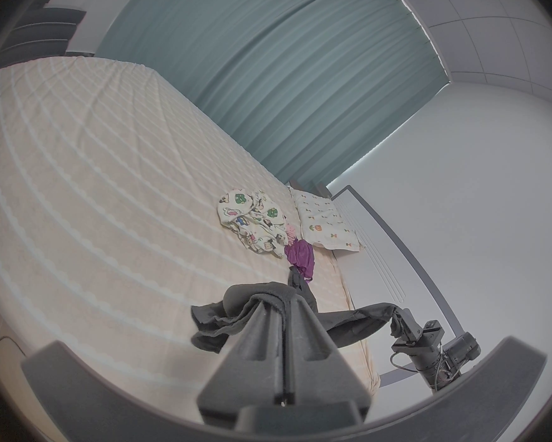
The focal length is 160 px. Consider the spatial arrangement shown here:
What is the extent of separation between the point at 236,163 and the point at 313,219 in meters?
0.601

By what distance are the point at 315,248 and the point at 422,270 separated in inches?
24.57

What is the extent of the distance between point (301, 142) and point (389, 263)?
1340 millimetres

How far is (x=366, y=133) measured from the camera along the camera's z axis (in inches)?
57.90

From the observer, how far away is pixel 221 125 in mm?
1401

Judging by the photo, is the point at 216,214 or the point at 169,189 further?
the point at 216,214

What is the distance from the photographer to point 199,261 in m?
0.369

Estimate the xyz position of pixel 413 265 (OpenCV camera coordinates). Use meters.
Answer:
(0.716, 0.243, 0.679)

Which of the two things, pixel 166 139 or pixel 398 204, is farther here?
pixel 398 204

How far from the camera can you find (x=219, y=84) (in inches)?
46.01

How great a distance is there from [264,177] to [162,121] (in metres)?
0.731

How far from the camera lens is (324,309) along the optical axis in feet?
2.083

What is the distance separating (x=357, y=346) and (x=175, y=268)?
82.1cm

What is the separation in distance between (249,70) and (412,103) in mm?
1784

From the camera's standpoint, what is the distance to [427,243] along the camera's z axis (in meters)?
0.677

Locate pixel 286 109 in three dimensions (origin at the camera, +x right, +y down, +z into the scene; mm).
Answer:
(88, -1047, 1339)

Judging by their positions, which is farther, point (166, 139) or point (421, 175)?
point (421, 175)

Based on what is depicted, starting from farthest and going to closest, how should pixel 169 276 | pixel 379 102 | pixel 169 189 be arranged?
1. pixel 379 102
2. pixel 169 189
3. pixel 169 276

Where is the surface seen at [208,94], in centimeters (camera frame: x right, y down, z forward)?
(-64.3, -117.2, 121.3)

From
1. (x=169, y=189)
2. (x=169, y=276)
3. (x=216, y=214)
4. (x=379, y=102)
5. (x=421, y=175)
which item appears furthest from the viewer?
(x=379, y=102)

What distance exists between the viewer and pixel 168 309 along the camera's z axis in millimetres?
248

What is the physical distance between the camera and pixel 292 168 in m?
1.716

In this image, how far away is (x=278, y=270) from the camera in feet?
1.931
